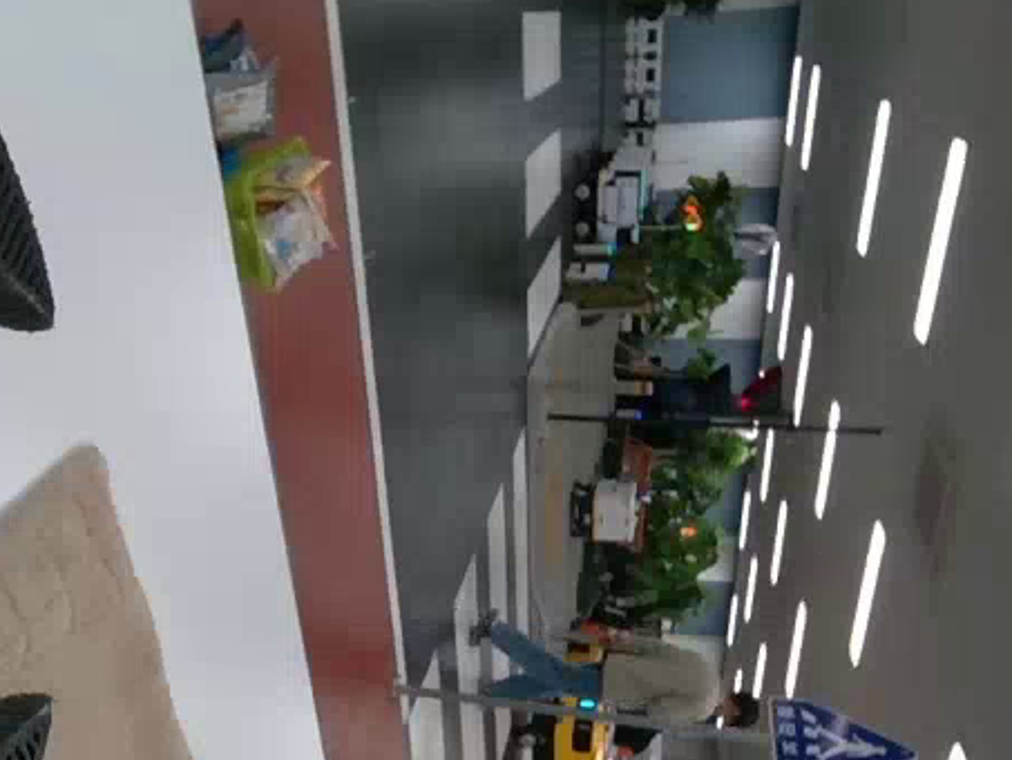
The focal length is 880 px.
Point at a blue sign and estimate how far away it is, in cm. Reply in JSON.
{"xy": [836, 745], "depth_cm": 324.1}
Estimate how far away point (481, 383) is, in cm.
530.3
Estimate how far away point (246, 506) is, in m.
0.571
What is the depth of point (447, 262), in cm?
435.1
